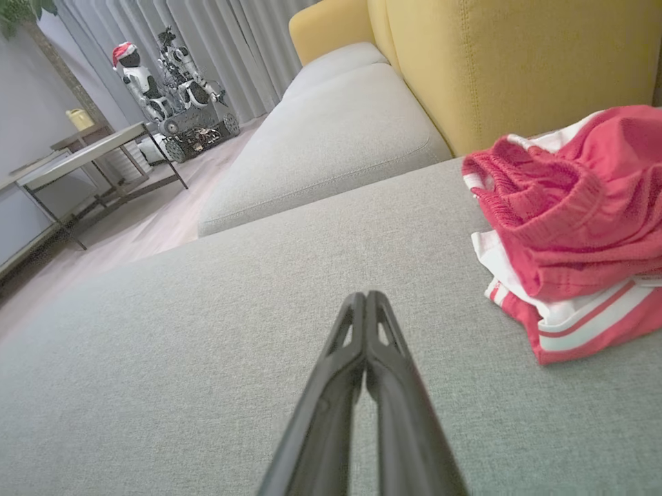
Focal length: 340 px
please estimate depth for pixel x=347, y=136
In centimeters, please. approx. 73.9 centimeters
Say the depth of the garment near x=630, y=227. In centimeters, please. approx. 17.5 centimeters
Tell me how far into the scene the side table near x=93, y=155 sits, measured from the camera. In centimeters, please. approx. 203.3 centimeters
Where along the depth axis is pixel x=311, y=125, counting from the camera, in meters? approx. 0.912 meters
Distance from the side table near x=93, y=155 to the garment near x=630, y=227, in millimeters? approx. 2434 millimeters
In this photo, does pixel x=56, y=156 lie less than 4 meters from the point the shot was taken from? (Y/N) Y
